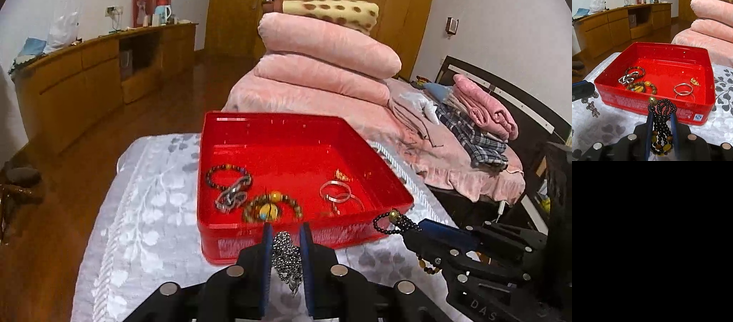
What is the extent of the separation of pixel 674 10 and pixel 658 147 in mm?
4010

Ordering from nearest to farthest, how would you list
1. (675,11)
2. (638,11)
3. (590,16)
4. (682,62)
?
1. (682,62)
2. (590,16)
3. (638,11)
4. (675,11)

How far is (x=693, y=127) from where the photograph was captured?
7.89 inches

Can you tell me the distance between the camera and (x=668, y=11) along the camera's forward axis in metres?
2.373

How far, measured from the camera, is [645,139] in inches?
2.75

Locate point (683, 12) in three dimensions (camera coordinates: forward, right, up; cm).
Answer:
(332.4, 99.3, 237.9)

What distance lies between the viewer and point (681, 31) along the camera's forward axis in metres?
2.331

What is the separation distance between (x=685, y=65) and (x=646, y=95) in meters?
0.232

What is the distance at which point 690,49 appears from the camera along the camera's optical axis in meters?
0.341

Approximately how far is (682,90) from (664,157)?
16.7cm

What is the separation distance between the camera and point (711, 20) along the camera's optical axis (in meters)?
0.696

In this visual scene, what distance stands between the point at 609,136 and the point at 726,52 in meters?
0.736

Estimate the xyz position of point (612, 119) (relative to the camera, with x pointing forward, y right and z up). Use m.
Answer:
(0.229, -0.090, -0.084)

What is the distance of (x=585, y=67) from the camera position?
1446 millimetres

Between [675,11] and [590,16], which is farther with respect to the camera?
[675,11]

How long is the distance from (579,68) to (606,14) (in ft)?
2.823

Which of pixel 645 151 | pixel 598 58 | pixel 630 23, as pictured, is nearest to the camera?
pixel 645 151

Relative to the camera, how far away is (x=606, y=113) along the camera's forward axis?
9.52 inches

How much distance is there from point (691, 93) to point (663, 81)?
8.4 centimetres

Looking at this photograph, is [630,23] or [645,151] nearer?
[645,151]

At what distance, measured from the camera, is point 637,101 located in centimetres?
20.6

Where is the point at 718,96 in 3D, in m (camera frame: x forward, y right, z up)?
(0.253, 0.167, -0.039)

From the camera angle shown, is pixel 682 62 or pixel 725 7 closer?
pixel 682 62
